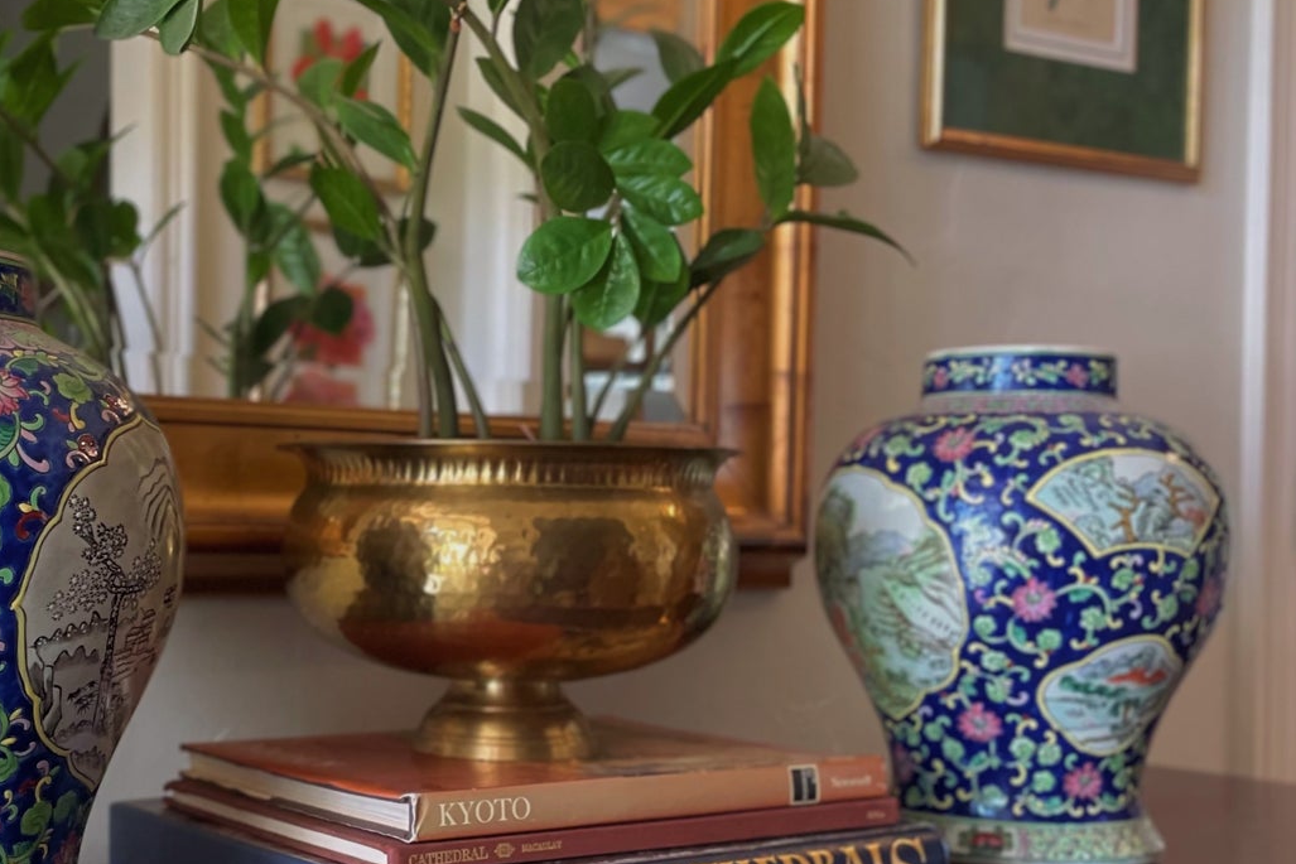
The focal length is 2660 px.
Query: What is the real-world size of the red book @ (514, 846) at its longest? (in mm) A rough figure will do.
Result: 312 mm.
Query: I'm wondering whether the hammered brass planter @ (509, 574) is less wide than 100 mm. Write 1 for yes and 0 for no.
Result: 0
